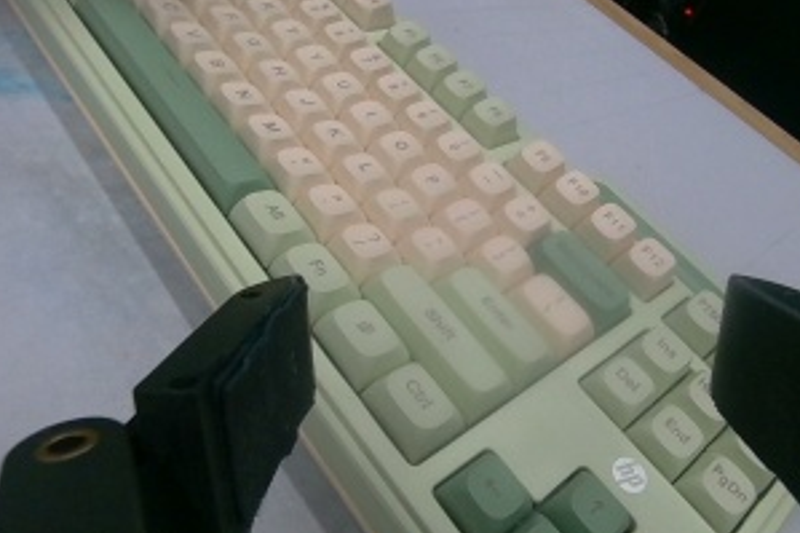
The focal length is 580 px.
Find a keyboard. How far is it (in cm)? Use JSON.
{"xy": [557, 488], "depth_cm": 15.0}
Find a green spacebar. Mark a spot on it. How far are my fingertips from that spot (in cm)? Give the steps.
Where the fingertips would meet: at (513, 328), depth ~ 11.2 cm
Green spacebar: at (226, 167), depth ~ 17.7 cm
Forward = object depth - fingertip depth = 17.7 - 11.2 = 6.5 cm
Right of the fingertips ~ -8.2 cm
Down from the fingertips ~ -4.5 cm
Distance = sqrt(forward**2 + right**2 + down**2) = sqrt(6.5**2 + (-8.2)**2 + (-4.5)**2) = 11.4 cm
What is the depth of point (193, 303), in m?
0.175
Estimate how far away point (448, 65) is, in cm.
24.2
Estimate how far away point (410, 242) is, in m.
0.181
